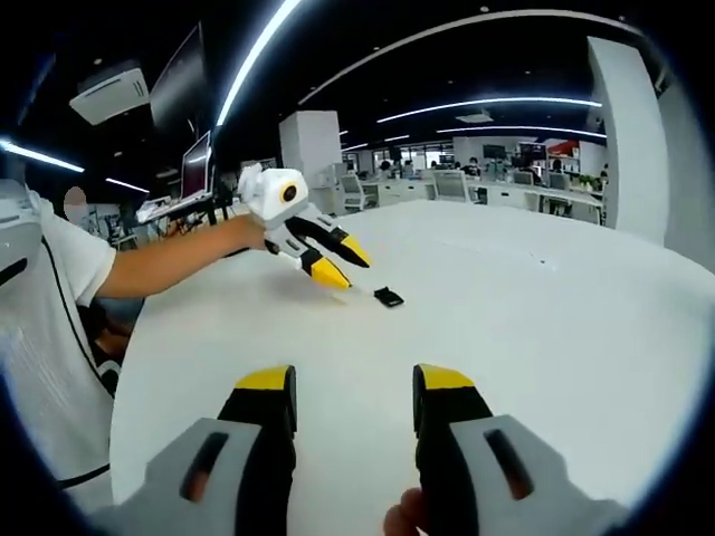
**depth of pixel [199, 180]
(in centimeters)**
70.5 centimeters

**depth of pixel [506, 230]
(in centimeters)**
49.1 centimeters

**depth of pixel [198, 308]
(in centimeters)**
29.9 centimeters

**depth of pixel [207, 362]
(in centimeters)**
19.2 centimeters

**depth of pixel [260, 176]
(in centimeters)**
27.2 centimeters

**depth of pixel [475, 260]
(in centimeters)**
35.0 centimeters

